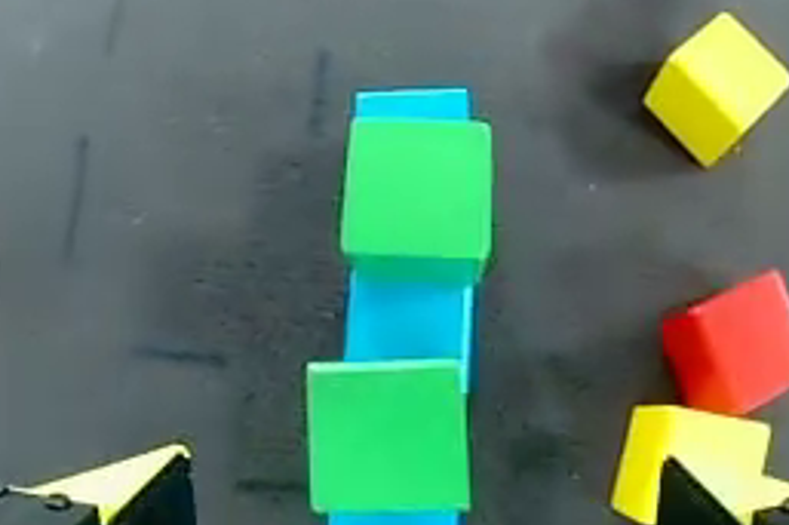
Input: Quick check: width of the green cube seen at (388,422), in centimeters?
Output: Roughly 3.0 cm.
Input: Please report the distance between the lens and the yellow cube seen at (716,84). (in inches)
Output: Roughly 6.7 in.
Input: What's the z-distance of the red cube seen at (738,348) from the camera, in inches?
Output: Roughly 5.9 in.
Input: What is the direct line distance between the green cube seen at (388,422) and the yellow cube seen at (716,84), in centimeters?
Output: Roughly 13.0 cm.
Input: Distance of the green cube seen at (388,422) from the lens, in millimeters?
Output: Roughly 120 mm.
